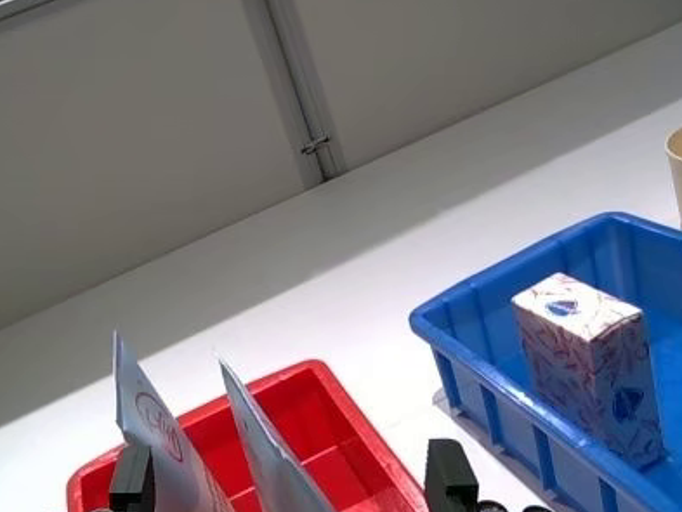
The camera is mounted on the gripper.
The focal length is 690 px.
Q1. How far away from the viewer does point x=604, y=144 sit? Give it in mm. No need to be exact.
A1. 769

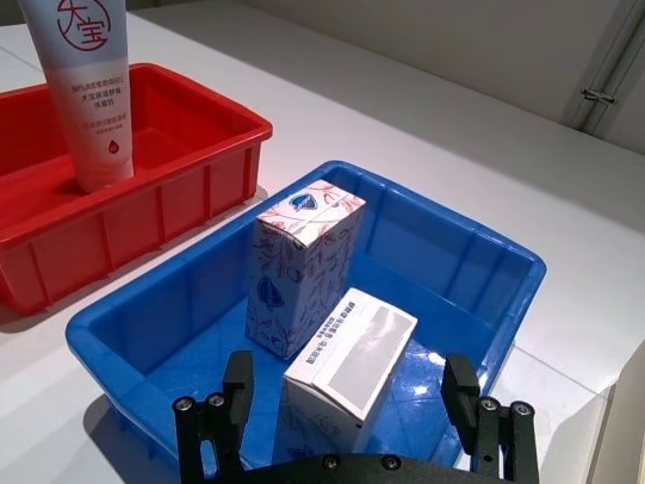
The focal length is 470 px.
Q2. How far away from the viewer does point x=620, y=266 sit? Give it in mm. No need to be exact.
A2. 464

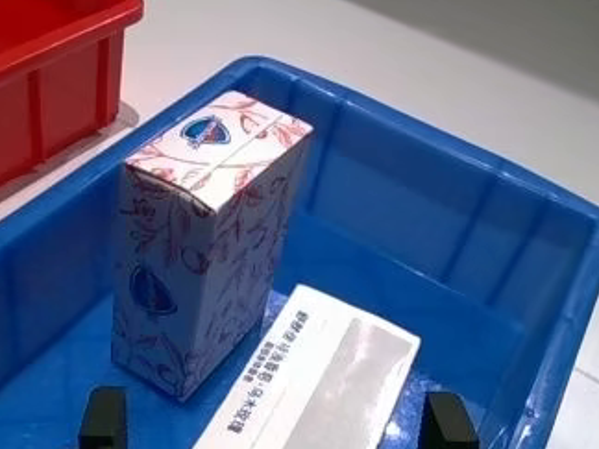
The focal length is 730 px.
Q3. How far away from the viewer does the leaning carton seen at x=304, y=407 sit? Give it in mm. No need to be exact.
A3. 177

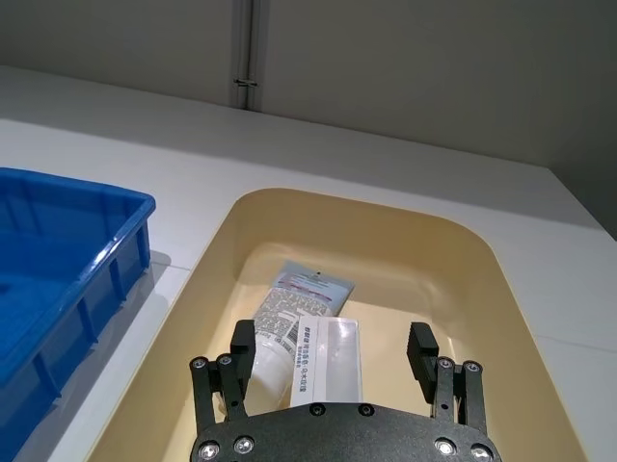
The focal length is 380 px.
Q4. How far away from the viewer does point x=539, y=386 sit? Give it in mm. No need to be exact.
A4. 248

